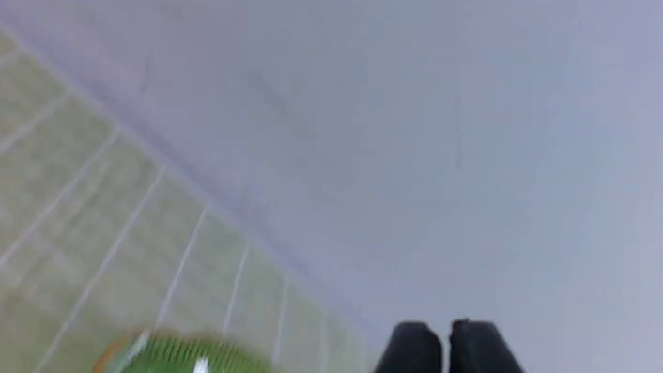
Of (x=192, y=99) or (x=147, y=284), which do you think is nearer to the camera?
(x=147, y=284)

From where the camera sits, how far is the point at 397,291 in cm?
80.1

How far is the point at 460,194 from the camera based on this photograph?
74.9cm

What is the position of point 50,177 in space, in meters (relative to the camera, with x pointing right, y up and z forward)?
(-0.184, 0.006, 0.589)

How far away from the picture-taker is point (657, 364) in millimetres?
824

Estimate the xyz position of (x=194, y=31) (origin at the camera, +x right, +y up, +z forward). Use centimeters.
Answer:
(-10.9, 12.5, 70.1)

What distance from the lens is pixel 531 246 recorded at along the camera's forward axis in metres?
0.769

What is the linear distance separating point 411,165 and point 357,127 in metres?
0.059

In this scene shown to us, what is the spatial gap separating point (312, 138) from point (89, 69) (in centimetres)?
18.7

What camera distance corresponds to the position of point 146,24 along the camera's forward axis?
703 millimetres

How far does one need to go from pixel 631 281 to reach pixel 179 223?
0.417 meters

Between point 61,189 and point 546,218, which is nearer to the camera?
point 61,189

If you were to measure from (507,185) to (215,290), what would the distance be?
0.272 metres

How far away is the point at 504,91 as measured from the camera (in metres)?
0.698

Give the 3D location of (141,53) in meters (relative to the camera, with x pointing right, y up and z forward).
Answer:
(-0.154, 0.109, 0.715)

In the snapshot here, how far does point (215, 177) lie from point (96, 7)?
0.554ft

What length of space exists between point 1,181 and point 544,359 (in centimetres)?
52.9

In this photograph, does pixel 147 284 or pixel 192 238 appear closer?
pixel 147 284

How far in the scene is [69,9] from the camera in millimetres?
704

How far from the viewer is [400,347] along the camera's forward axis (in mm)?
105

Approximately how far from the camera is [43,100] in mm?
668
